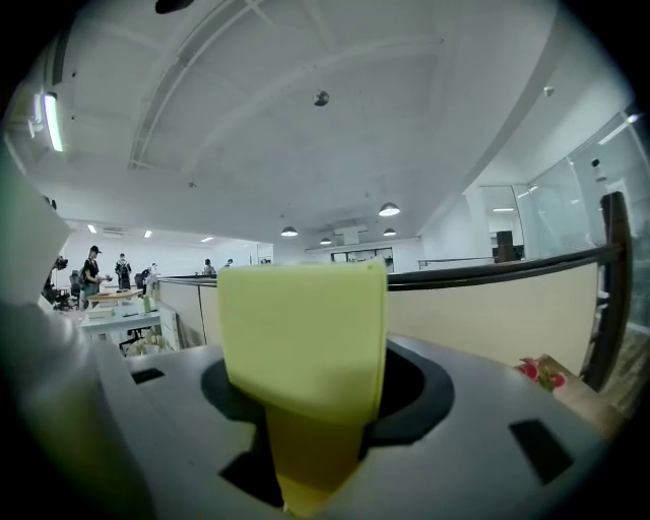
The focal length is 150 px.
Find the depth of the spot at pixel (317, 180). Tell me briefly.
The range from the camera to the spot at pixel (317, 180) is 386.5 cm.
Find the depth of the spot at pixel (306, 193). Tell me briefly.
The range from the camera to the spot at pixel (306, 193) is 447.8 cm.
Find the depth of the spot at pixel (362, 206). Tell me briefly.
The range from the camera to the spot at pixel (362, 206) is 550.2 cm.
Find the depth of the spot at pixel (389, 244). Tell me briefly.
The range from the camera to the spot at pixel (389, 244) is 640.9 cm.
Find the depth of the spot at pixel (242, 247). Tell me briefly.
The range from the camera to the spot at pixel (242, 247) is 588.8 cm.
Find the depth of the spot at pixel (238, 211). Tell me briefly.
The range from the camera to the spot at pixel (238, 211) is 436.3 cm.
